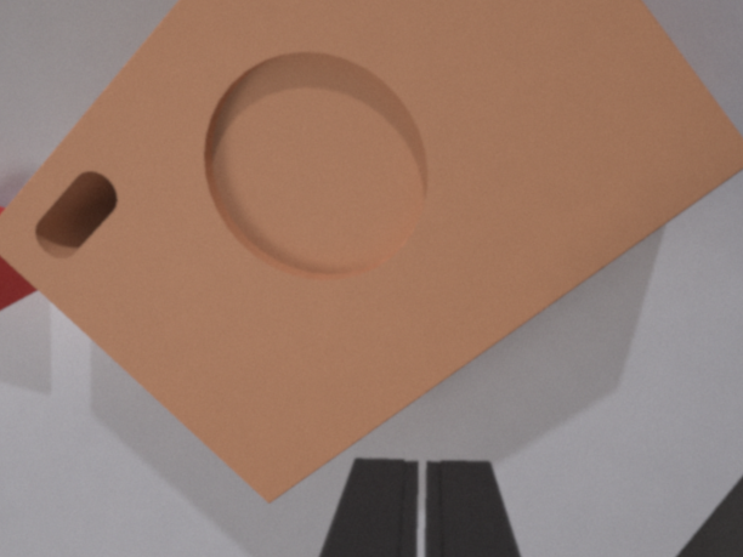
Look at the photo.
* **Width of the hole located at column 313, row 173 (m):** 0.048 metres
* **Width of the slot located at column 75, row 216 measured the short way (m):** 0.011 metres
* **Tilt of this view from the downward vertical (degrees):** 25 degrees
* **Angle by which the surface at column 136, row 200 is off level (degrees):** 0 degrees
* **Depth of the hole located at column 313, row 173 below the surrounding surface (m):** 0.004 metres
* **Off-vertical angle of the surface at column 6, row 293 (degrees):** 0 degrees
